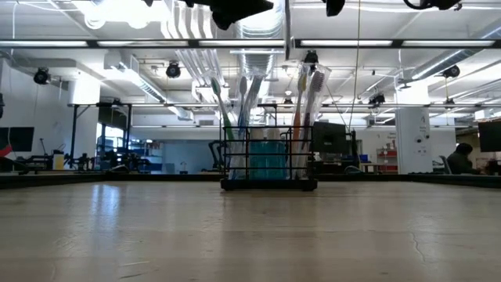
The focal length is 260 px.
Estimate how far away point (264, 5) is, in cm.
44.4
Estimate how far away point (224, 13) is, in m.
0.466
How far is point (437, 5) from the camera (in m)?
0.389
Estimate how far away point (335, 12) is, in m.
0.457
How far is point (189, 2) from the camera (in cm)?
43.2
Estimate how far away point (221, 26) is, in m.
0.499
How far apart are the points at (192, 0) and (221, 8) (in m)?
0.054
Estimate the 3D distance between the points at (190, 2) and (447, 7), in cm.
40.6
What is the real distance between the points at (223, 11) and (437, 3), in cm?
34.0
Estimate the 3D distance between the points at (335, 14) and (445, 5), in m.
0.162
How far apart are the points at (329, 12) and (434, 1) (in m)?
0.157
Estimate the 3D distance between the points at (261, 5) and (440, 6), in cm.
27.7
